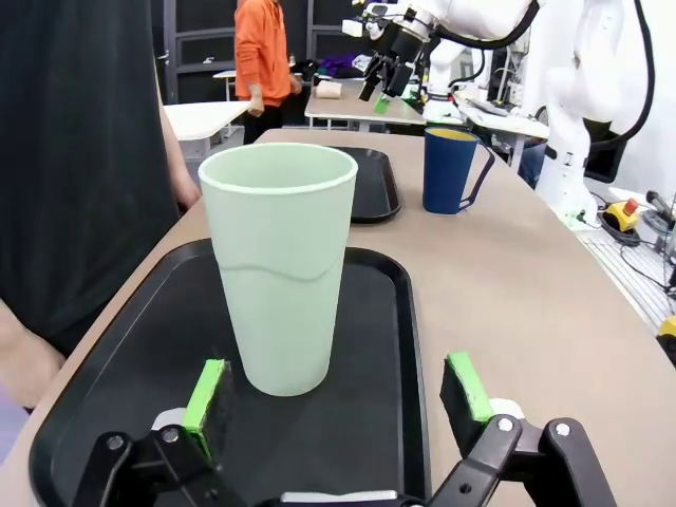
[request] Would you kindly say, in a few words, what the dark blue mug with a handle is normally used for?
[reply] Drinking hot beverages
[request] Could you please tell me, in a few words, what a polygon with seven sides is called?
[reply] A heptagon
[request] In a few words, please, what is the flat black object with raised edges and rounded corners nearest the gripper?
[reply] A black serving tray
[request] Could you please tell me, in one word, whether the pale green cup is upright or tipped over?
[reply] Upright
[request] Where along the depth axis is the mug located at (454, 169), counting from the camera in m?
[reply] About 0.507 m.
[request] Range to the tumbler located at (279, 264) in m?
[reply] About 0.191 m.
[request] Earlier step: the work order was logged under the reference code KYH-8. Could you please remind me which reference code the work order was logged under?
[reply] The work order was logged under reference code KYH-8.
